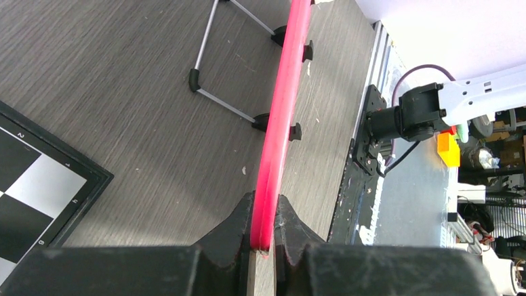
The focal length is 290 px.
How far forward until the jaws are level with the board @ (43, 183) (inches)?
around 1.8in
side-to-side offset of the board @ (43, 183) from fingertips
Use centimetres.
left: 16.5cm
